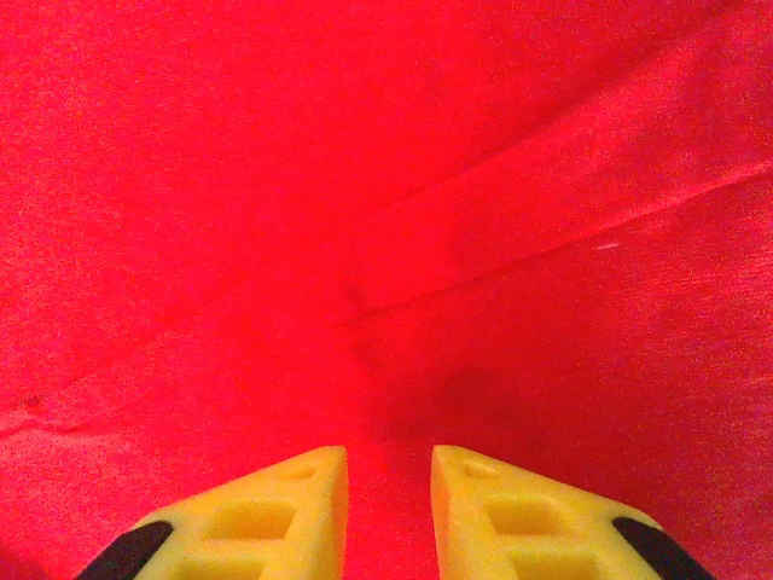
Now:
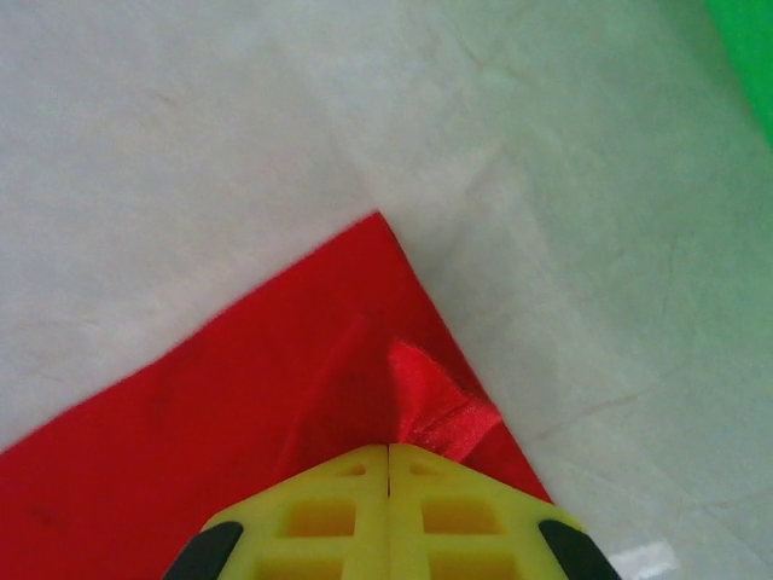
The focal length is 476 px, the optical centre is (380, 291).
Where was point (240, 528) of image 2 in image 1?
on the gripper
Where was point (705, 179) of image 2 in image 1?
out of view
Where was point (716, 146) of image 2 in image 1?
out of view
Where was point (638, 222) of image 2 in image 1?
out of view
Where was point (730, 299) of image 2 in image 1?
out of view
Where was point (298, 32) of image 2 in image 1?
out of view
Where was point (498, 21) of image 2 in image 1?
out of view
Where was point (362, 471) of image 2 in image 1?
on the gripper
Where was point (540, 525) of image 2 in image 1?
on the gripper
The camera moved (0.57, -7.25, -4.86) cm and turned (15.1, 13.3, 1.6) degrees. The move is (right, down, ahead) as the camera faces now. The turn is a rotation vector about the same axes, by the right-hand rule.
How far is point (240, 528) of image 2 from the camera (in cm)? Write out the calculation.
Match in image 1: it moves with the camera, so can't triangulate
Depth ≈ 6.2 cm
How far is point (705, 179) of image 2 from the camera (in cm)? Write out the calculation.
Match in image 1: out of view, so can't triangulate
Depth ≈ 11.4 cm
